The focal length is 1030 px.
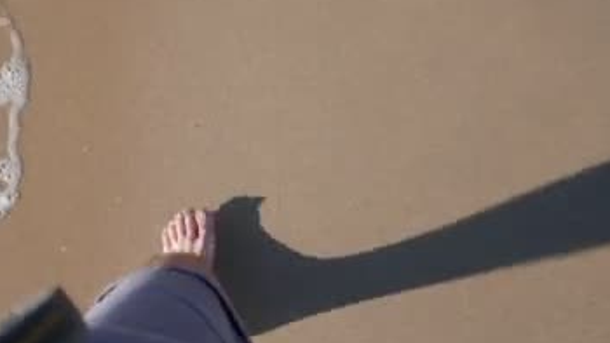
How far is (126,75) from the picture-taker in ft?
5.70

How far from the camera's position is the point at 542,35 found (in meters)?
1.66

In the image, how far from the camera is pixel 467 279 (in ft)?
5.36

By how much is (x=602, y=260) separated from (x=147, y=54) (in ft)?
2.63

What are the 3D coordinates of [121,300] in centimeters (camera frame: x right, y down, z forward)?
(-24, 17, 133)

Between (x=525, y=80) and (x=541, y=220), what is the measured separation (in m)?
0.22

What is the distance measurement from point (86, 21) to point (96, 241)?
38 cm

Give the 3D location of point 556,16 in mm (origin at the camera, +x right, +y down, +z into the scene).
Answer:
(399, -247, 1665)

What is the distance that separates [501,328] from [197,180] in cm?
54

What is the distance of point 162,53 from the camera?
1730 millimetres

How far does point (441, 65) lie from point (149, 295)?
634 millimetres

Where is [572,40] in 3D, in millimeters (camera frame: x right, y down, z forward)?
(421, -207, 1658)

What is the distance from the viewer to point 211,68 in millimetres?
1718

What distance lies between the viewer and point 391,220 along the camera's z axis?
1656 mm

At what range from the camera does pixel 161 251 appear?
171cm

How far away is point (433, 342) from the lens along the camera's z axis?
1.63m

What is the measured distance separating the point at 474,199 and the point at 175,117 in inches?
20.0

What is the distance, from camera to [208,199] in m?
1.71
